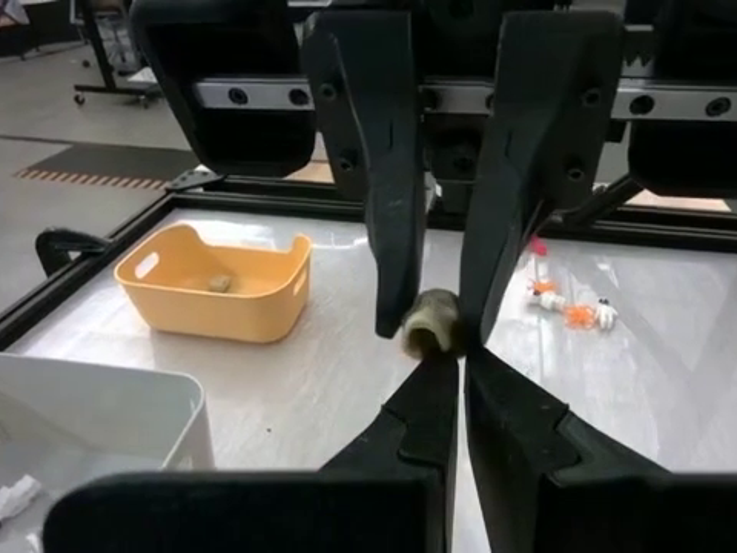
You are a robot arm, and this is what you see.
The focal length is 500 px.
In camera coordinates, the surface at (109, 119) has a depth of 3.725 metres.
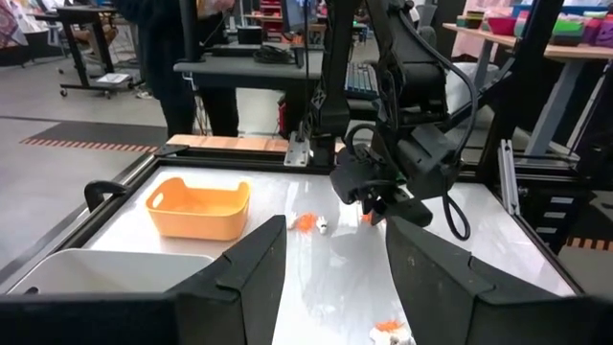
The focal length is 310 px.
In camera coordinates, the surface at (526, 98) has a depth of 0.574 metres.
